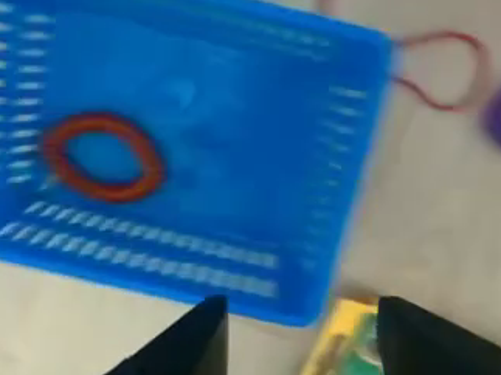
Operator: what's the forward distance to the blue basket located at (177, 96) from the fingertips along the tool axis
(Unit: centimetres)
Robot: 14.1 centimetres along the approach axis.
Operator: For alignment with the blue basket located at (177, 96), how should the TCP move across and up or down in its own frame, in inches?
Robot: It's 1.9 inches to the left and 1.3 inches up.
